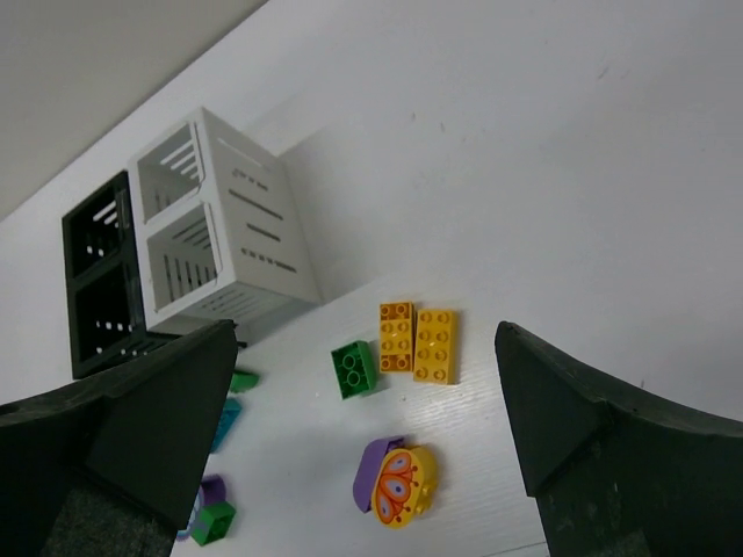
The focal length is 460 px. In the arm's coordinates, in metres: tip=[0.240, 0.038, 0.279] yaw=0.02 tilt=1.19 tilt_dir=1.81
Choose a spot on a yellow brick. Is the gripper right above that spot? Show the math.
Yellow brick: pixel (437, 324)
Spot straight below the gripper: (532, 372)
Error right in the image: about -0.072 m
Error up in the image: about 0.041 m
Image right, in the arm's axes = (cos(yaw), sin(yaw)) = (cos(0.02), sin(0.02)) = (1.000, 0.020)
Image up, in the arm's axes = (-sin(yaw), cos(yaw)) = (-0.020, 1.000)
Move = error right * image right + error up * image up = -0.072 * (1.000, 0.020) + 0.041 * (-0.020, 1.000) = (-0.073, 0.040) m
New position = tip + move = (0.240, 0.038) + (-0.073, 0.040) = (0.167, 0.078) m
Distance to move = sqrt((-0.073)^2 + 0.040^2) = 0.083 m
Lined up (within 0.02 m)? 0.083 >= 0.02, so no
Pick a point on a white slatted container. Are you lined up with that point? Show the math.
White slatted container: pixel (221, 240)
Spot straight below the gripper: (532, 372)
Error right in the image: about -0.214 m
Error up in the image: about 0.105 m
Image right, in the arm's axes = (cos(yaw), sin(yaw)) = (cos(0.02), sin(0.02)) = (1.000, 0.020)
Image up, in the arm's axes = (-sin(yaw), cos(yaw)) = (-0.020, 1.000)
Move = error right * image right + error up * image up = -0.214 * (1.000, 0.020) + 0.105 * (-0.020, 1.000) = (-0.216, 0.101) m
New position = tip + move = (0.240, 0.038) + (-0.216, 0.101) = (0.024, 0.139) m
Distance to move = sqrt((-0.216)^2 + 0.101^2) = 0.238 m
Lined up (within 0.02 m)? 0.238 >= 0.02, so no
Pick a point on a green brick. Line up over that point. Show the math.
Green brick: pixel (354, 370)
Spot straight below the gripper: (532, 372)
Error right in the image: about -0.153 m
Error up in the image: about 0.004 m
Image right, in the arm's axes = (cos(yaw), sin(yaw)) = (cos(0.02), sin(0.02)) = (1.000, 0.020)
Image up, in the arm's axes = (-sin(yaw), cos(yaw)) = (-0.020, 1.000)
Move = error right * image right + error up * image up = -0.153 * (1.000, 0.020) + 0.004 * (-0.020, 1.000) = (-0.153, 0.001) m
New position = tip + move = (0.240, 0.038) + (-0.153, 0.001) = (0.087, 0.039) m
Distance to move = sqrt((-0.153)^2 + 0.001^2) = 0.153 m
Lined up before moving (within 0.02 m)? 0.153 >= 0.02, so no
